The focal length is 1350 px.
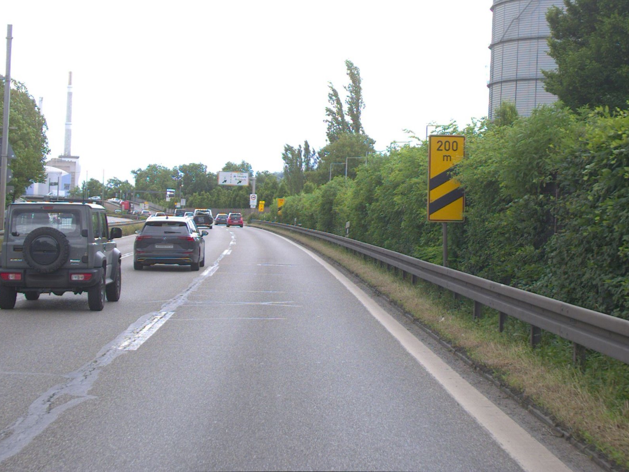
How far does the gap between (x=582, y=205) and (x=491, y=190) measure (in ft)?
18.7

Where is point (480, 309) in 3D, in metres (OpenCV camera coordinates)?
(2.28, 1.00, 18.51)

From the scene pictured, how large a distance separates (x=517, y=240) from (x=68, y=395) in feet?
31.6

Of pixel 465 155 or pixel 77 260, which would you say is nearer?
pixel 77 260

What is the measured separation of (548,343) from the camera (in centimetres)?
1381

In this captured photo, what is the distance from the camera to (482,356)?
1393 cm

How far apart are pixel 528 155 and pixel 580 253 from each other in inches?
108

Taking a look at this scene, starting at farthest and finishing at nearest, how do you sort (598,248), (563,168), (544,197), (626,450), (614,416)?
(544,197) → (563,168) → (598,248) → (614,416) → (626,450)

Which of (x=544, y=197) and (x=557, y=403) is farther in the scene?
(x=544, y=197)

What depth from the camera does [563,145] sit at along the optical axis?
662 inches

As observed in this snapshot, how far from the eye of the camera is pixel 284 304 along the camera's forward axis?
75.4ft

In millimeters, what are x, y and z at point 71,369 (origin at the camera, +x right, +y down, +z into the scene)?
(-2383, 1300, 13175)

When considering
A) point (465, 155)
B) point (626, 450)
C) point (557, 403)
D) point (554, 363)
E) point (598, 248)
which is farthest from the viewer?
point (465, 155)

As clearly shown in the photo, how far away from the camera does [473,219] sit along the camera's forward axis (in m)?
23.4

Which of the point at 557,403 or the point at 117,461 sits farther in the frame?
the point at 557,403

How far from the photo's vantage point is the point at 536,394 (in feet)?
36.0

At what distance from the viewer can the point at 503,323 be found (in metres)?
16.3

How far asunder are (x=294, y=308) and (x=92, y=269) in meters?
3.71

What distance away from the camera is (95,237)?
20009mm

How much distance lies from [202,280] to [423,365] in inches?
649

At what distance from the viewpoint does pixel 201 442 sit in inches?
361

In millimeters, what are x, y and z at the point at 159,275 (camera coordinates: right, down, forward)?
(-3680, 926, 31922)

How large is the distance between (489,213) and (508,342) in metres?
6.93
